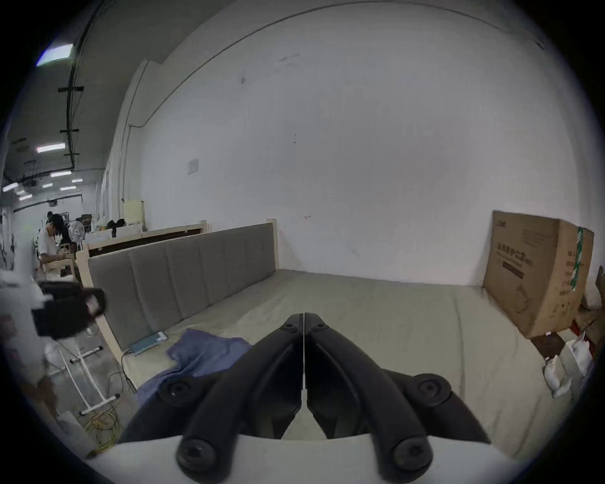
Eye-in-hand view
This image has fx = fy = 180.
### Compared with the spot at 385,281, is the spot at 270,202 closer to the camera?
No.

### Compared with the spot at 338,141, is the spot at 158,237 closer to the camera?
No.

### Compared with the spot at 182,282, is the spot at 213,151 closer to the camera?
No.

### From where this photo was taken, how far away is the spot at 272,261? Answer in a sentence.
The estimated depth of the spot at 272,261 from the camera is 127.8 centimetres.

